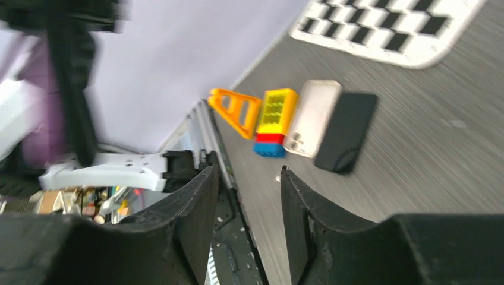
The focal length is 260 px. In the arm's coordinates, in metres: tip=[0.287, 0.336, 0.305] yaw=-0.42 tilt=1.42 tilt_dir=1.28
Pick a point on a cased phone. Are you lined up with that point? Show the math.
Cased phone: pixel (321, 91)
Spot straight below the gripper: (390, 232)
Offset right in the picture ≈ -0.062 m
Offset up in the picture ≈ 0.268 m
Picture right, in the arm's axes = (cos(yaw), sin(yaw)) = (cos(-0.42), sin(-0.42)) = (0.913, -0.408)
Picture up, in the arm's axes = (-sin(yaw), cos(yaw)) = (0.408, 0.913)
Move = offset right × picture right + offset up × picture up = -0.062 × (0.913, -0.408) + 0.268 × (0.408, 0.913) = (0.053, 0.270) m
Target = tip + move = (0.287, 0.336) + (0.053, 0.270) = (0.340, 0.606) m
Distance to move = √(0.053² + 0.270²) = 0.275 m
Lined up (within 0.02 m)? 0.275 ≥ 0.02, so no
